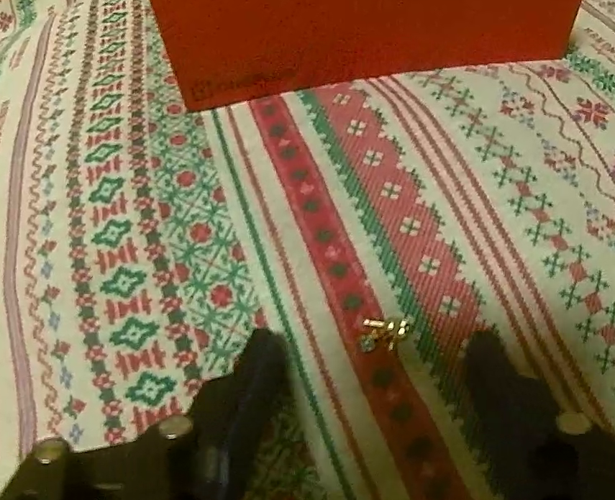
Question: Does the red box near <367, 8> fall at a range of less than 9 centimeters from the camera? (yes/no)
Answer: No

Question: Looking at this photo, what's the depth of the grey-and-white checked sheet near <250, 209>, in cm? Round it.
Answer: The camera can't see the grey-and-white checked sheet from here.

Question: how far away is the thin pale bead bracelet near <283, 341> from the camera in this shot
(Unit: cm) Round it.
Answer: I don't see a thin pale bead bracelet.

Question: Please report the distance between the lens and the small gold earring near <385, 334>. (Unit: cm) Round it.
Answer: 12 centimeters

